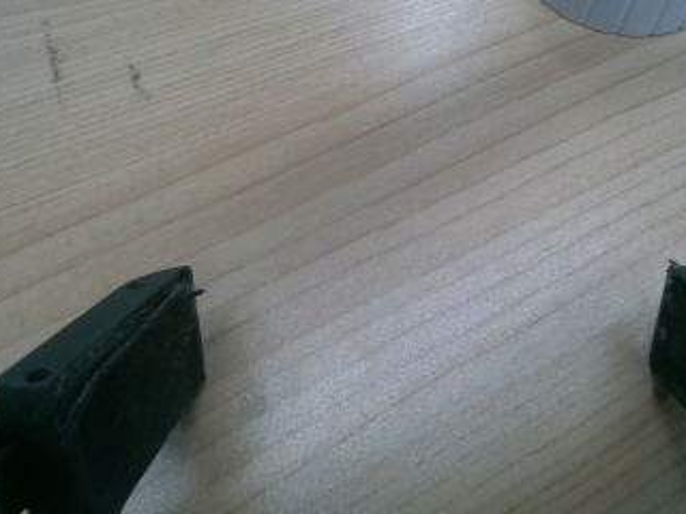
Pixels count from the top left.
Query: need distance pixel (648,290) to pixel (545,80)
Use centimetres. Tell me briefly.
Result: The distance of pixel (648,290) from pixel (545,80) is about 6.6 centimetres.
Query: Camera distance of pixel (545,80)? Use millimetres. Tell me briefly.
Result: The range from the camera to pixel (545,80) is 128 millimetres.
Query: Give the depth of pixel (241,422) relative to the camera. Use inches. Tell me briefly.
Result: The camera sees pixel (241,422) at a depth of 3.7 inches.
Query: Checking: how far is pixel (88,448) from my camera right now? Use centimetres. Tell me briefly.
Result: From where the picture was taken, pixel (88,448) is about 5.9 centimetres away.
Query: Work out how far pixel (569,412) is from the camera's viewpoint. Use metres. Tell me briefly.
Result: The range from the camera to pixel (569,412) is 0.089 metres.
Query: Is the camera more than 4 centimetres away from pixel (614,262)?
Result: Yes
